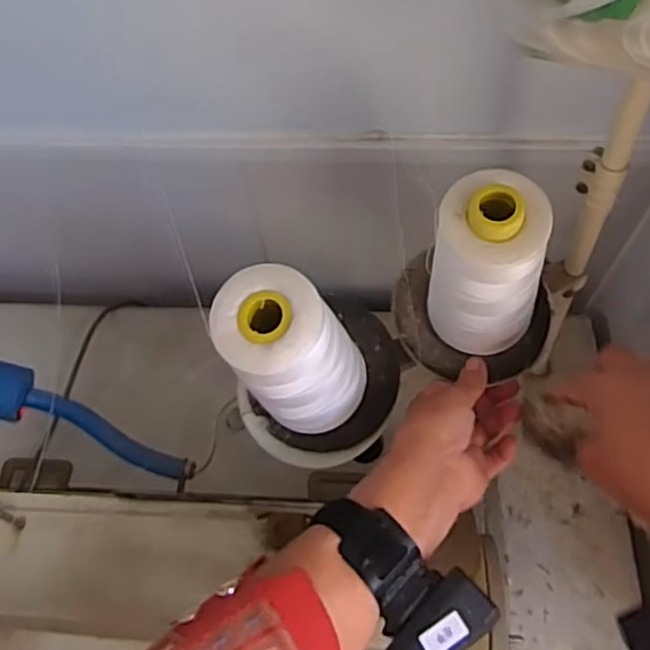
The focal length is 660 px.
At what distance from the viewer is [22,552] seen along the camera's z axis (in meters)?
0.497

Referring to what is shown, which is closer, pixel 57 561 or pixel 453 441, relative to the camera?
pixel 453 441

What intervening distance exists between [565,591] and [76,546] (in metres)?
0.441

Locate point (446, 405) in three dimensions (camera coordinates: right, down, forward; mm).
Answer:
(80, 50, 442)

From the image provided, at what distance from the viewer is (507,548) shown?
66.9 centimetres

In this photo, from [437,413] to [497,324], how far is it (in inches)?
3.02

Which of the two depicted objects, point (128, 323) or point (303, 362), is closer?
point (303, 362)

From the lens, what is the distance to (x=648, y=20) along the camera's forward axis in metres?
0.224

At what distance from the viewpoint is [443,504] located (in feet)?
1.360

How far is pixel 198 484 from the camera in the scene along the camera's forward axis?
2.367ft

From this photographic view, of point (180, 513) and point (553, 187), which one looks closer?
point (180, 513)

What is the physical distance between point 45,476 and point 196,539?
0.310 meters

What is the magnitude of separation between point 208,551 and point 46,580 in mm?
114

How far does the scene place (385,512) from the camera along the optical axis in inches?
15.31

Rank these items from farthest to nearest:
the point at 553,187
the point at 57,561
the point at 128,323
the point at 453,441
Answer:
the point at 128,323 → the point at 553,187 → the point at 57,561 → the point at 453,441

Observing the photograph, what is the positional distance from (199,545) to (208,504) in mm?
42

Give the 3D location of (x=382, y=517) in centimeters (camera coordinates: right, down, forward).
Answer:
(3.2, 10.5, 38.8)

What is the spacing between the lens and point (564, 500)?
26.98 inches

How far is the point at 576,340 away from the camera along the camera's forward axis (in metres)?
0.747

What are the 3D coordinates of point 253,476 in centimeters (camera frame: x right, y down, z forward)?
(-7.7, 15.7, 73.3)

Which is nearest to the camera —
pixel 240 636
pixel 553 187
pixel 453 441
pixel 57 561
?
pixel 240 636

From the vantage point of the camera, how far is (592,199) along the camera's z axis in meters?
0.447

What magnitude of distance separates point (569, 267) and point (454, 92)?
0.572 feet
